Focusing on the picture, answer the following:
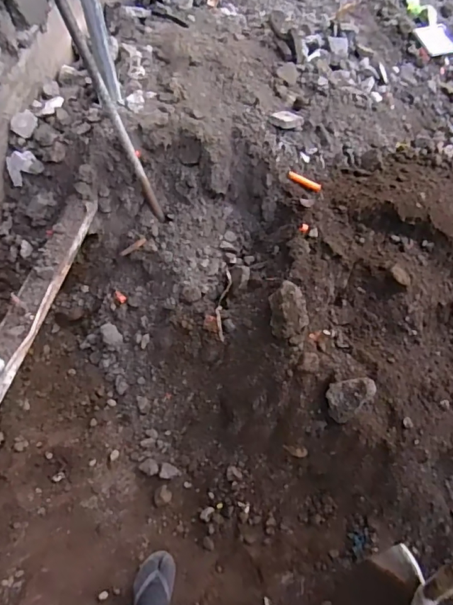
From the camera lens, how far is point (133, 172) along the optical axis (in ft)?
4.588

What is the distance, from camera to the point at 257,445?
1.276 metres

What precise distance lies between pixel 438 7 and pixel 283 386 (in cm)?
204.7

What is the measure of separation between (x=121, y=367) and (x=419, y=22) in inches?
75.72

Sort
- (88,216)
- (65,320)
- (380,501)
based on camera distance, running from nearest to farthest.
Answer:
1. (380,501)
2. (88,216)
3. (65,320)

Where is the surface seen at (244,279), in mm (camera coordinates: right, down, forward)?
(50, -64, 1341)

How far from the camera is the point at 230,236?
1464 millimetres

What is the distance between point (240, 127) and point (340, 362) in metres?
0.746

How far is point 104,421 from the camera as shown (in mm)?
1406

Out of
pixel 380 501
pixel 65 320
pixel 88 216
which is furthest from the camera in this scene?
pixel 65 320

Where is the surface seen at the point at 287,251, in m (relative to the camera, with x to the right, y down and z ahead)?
(0.168, -0.140, 1.311)

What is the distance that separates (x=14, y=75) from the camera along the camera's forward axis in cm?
139.6

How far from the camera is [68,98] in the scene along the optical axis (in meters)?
1.482

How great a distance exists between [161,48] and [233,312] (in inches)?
34.98

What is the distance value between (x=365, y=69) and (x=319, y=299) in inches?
42.89

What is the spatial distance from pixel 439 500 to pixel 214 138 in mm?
1146

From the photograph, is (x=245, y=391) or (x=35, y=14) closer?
(x=245, y=391)

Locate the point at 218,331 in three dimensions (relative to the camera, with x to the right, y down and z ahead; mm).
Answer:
(-22, 82, 1334)

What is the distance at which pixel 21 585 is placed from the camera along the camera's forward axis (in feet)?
3.975

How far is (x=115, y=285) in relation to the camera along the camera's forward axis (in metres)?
1.504

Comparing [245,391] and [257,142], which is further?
[257,142]

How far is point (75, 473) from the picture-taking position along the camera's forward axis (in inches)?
52.92

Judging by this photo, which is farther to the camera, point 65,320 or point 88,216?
point 65,320
